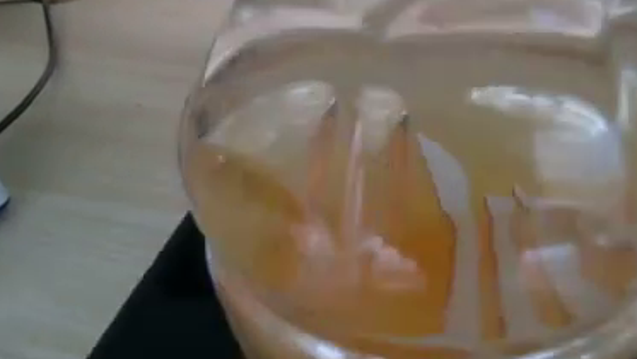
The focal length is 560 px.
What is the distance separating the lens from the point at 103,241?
297 millimetres

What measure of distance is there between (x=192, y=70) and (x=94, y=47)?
9.9 centimetres

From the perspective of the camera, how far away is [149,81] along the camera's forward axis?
1.389ft

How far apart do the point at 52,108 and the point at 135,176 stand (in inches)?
4.36

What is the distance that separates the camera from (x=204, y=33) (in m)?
0.481

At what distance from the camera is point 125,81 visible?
16.76 inches

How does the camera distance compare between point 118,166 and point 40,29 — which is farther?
point 40,29

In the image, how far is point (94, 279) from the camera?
0.912 ft

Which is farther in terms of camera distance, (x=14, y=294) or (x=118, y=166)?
(x=118, y=166)

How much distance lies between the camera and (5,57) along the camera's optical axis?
467 mm

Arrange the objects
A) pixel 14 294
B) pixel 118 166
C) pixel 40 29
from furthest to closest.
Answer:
pixel 40 29 → pixel 118 166 → pixel 14 294

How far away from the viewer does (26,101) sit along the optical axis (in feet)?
1.336

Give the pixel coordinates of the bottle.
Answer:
(451, 211)

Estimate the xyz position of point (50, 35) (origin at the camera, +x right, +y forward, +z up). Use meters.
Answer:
(-0.219, 0.489, 0.120)

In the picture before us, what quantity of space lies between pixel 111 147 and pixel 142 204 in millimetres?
63

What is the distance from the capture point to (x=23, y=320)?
10.34 inches

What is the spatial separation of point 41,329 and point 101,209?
0.245ft

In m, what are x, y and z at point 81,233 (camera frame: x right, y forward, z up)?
(-0.118, 0.303, -0.027)
